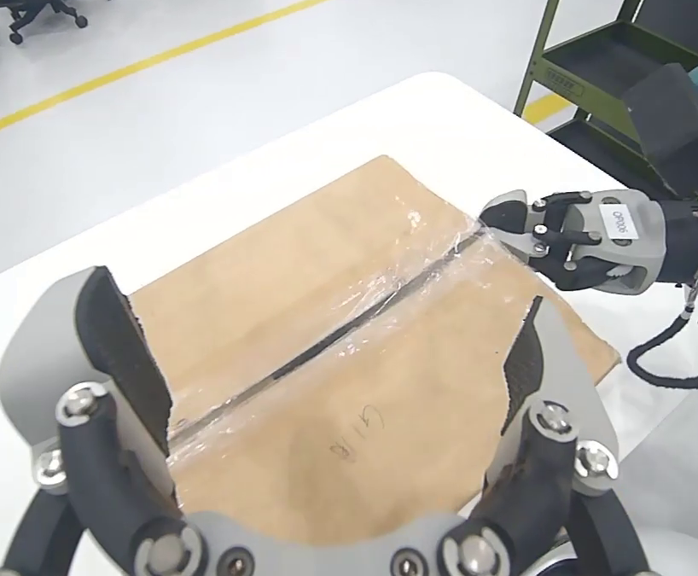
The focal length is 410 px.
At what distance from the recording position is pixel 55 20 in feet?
7.626

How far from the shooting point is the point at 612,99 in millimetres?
908

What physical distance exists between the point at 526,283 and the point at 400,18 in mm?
2359

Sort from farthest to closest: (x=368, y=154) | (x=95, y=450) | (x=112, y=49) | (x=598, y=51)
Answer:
(x=112, y=49), (x=598, y=51), (x=368, y=154), (x=95, y=450)

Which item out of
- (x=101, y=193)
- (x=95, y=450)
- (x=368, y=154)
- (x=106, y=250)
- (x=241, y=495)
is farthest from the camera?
(x=101, y=193)

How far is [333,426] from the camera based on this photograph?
241mm

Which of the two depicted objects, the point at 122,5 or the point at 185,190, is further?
the point at 122,5

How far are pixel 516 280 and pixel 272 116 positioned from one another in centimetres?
165.0

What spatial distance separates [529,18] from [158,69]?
1947mm

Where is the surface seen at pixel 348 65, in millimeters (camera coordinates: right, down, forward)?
(-1, -1057, 1905)

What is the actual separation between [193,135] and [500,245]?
166.1 centimetres

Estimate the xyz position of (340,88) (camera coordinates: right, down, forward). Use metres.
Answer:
(-0.035, -0.893, 1.800)

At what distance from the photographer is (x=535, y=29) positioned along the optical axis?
2050 mm

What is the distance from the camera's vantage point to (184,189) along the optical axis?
583 millimetres

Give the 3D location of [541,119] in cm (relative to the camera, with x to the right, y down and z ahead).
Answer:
(77.2, -67.4, 164.2)

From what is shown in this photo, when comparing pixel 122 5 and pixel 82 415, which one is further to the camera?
pixel 122 5

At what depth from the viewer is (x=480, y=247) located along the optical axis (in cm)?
30.5

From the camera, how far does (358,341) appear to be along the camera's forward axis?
0.882 ft

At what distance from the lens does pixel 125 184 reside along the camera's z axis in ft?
4.938

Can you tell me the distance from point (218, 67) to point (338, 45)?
60.7 cm

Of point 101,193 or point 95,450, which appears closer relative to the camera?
point 95,450

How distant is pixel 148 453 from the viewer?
0.271 ft

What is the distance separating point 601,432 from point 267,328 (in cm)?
21.8
